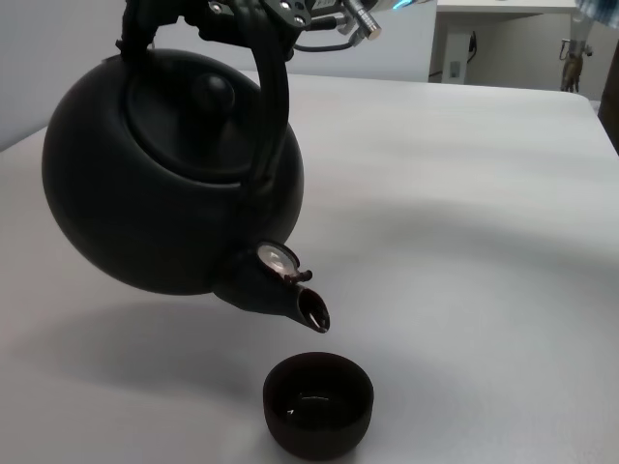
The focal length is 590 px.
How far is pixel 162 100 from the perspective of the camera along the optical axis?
0.264 m

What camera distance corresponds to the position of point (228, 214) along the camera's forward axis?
0.259 meters

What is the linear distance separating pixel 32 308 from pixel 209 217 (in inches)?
7.36

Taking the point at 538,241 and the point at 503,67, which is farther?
the point at 503,67

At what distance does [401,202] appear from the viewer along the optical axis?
0.501 meters

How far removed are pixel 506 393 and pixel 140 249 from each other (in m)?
0.201

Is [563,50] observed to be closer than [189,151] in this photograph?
No

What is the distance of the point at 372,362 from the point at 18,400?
190 millimetres

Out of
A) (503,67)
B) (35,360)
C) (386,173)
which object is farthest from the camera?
(503,67)

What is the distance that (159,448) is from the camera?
11.19 inches

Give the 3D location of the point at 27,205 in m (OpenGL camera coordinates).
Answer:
(-0.231, 0.025, -0.499)

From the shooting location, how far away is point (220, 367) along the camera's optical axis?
33.1 centimetres

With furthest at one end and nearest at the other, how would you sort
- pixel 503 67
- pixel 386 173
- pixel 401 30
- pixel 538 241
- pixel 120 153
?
pixel 503 67, pixel 401 30, pixel 386 173, pixel 538 241, pixel 120 153

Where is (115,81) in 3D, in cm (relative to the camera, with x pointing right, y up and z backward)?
(-8.2, 6.7, -26.0)

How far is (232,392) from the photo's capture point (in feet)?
1.032

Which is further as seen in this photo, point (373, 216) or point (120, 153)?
point (373, 216)

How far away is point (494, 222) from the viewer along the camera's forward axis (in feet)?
1.542

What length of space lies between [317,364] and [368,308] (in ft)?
0.298

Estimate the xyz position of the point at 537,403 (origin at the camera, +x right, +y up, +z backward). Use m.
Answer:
(0.121, -0.087, -0.307)

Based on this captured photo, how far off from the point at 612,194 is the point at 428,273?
213 millimetres

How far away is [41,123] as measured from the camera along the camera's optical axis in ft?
2.153

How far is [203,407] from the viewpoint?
1.004 feet

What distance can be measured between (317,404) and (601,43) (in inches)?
98.94
